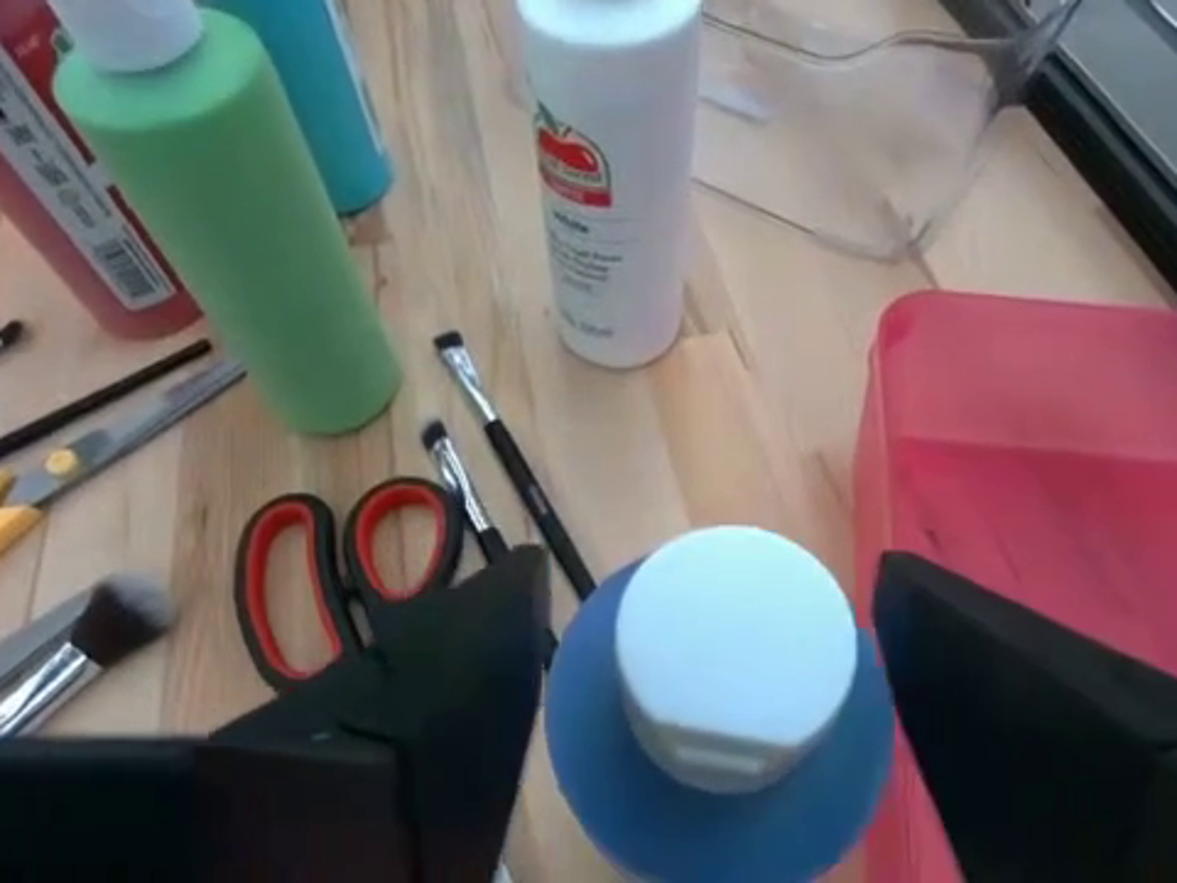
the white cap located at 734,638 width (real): 0.026 metres
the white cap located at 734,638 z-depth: 0.089 metres
